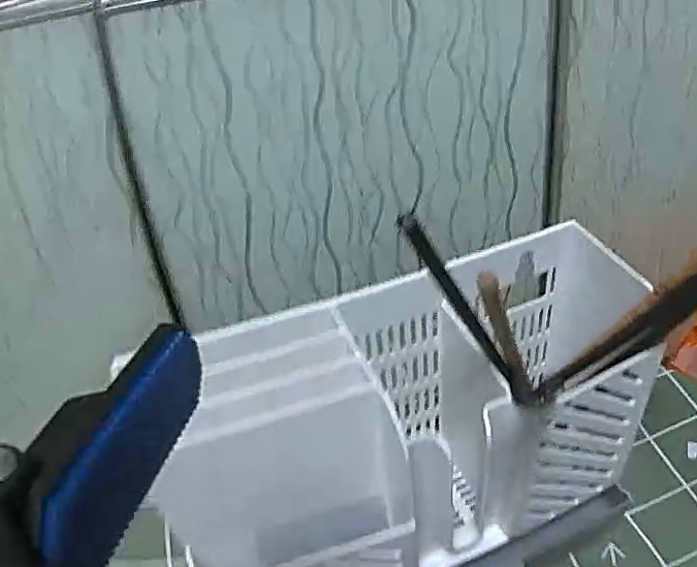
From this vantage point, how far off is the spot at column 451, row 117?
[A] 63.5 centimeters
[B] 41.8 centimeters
[A] 63.5 centimeters
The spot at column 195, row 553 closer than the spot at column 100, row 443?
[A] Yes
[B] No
[B] No
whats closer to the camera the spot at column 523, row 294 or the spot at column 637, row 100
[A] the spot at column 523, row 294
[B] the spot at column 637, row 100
[A] the spot at column 523, row 294
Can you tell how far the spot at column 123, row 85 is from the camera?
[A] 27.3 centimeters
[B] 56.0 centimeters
[B] 56.0 centimeters
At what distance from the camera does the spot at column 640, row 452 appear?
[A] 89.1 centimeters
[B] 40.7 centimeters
[B] 40.7 centimeters
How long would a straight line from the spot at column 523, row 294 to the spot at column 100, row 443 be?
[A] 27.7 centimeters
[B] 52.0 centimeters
[A] 27.7 centimeters
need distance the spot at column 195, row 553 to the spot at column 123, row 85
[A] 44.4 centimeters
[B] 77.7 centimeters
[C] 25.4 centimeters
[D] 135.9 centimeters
[A] 44.4 centimeters
